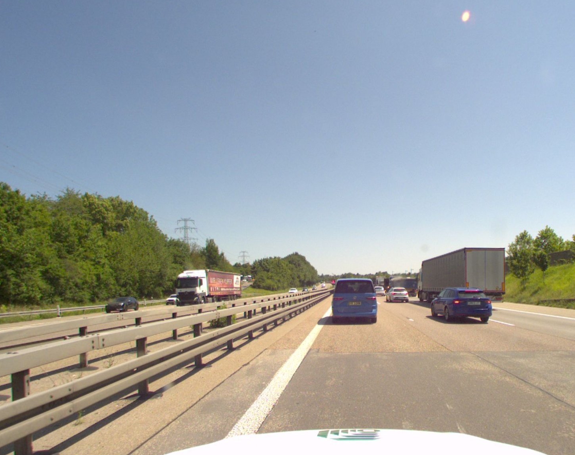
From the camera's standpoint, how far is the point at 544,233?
6595 centimetres

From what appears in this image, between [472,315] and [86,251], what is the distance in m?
53.6

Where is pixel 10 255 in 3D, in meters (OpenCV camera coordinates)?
(-24.85, 2.91, 39.49)

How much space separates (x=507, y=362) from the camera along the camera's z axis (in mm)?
6730

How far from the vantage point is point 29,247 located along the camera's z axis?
38.8 meters

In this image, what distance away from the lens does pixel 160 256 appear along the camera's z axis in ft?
241

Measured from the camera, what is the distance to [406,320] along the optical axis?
1605cm

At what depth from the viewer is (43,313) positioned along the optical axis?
34.8 metres

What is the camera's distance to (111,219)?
72.8m

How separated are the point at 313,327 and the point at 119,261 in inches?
2132

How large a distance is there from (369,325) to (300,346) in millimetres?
5593

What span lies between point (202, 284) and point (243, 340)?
3257cm

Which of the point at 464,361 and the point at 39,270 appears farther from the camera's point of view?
the point at 39,270

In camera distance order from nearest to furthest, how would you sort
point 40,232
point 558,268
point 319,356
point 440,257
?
1. point 319,356
2. point 440,257
3. point 558,268
4. point 40,232

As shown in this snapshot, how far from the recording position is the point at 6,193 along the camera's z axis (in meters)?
41.7

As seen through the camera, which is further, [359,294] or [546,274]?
[546,274]

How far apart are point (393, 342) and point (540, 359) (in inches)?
145

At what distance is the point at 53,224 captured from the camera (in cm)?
5156

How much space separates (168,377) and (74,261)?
51.9 metres

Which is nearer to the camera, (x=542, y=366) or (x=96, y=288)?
(x=542, y=366)

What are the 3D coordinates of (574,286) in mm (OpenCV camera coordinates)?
(24912, 4832, 29754)

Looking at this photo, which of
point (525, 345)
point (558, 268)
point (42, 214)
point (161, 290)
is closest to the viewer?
point (525, 345)

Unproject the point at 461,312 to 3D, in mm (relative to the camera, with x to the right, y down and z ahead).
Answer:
(6877, 3255, 14069)
